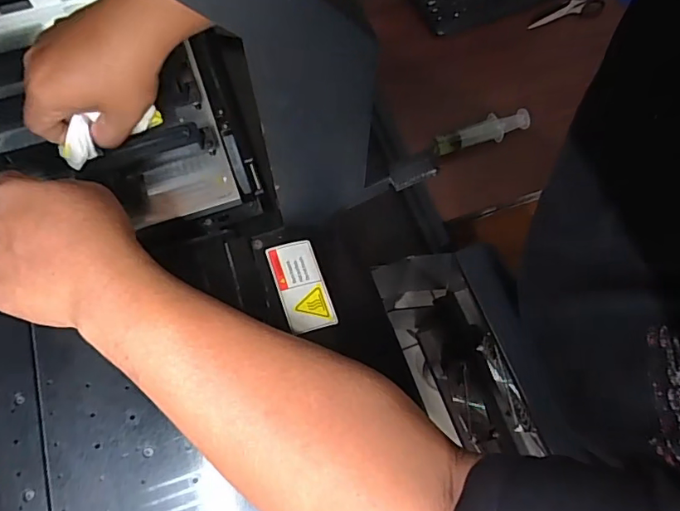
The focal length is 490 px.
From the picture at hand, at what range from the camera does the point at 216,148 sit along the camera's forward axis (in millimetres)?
441

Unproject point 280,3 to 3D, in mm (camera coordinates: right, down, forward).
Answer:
(-25, -105, 205)

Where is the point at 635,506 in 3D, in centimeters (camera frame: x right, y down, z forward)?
(11.6, 9.9, 19.3)

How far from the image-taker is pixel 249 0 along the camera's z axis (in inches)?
7.79

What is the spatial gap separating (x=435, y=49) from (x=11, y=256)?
0.776 meters

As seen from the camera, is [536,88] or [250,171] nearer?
[250,171]

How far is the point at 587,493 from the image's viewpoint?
209mm

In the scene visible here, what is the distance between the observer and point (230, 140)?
1.394 feet

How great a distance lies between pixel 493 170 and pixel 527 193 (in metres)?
0.066

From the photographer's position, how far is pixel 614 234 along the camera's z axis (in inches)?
11.32

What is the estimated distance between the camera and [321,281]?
36.6cm

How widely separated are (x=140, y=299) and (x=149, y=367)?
0.122ft

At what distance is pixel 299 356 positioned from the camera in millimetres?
274

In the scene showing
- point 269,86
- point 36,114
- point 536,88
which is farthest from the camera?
point 536,88

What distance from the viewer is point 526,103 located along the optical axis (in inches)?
32.72

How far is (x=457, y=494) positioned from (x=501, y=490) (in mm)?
28

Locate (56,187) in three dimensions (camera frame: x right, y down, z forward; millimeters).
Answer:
(-174, -42, 302)

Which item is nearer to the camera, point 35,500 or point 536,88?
point 35,500

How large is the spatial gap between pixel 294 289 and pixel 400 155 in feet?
1.529

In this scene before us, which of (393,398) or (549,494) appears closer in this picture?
(549,494)

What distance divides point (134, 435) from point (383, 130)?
59.4 centimetres

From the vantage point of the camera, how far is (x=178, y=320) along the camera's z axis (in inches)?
10.62

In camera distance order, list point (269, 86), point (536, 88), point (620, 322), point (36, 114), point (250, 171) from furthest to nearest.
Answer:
point (536, 88), point (250, 171), point (36, 114), point (620, 322), point (269, 86)
